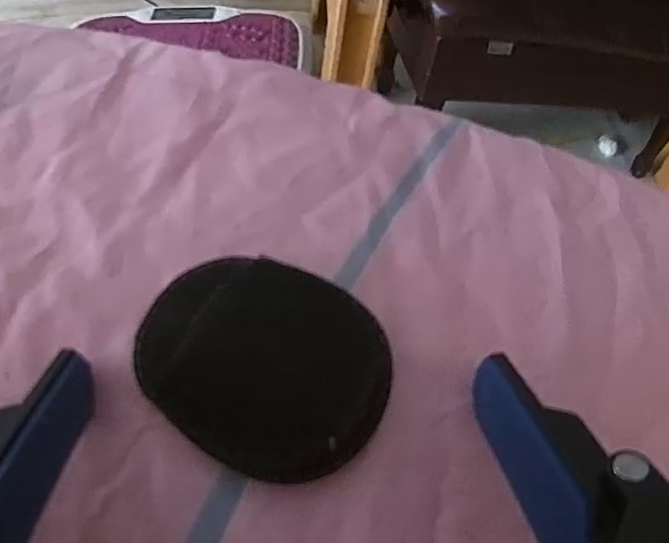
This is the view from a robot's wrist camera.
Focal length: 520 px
Operator: The surface at x=586, y=471: less than 4 centimeters from camera? Answer in JSON.
Robot: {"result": false}
Operator: Estimate, in the real 3D scene, the distance from the surface at x=586, y=471 to the surface at x=615, y=388. (in centimeters) Answer in JSON.
Robot: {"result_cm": 6.2}
Operator: Compared with the surface at x=199, y=190, is the surface at x=422, y=411 farther from the camera? Answer in JSON.
Robot: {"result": false}
Operator: How much distance separates the camera from the surface at x=615, y=388 in centimeters? Answer in JSON.
Robot: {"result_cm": 12.7}
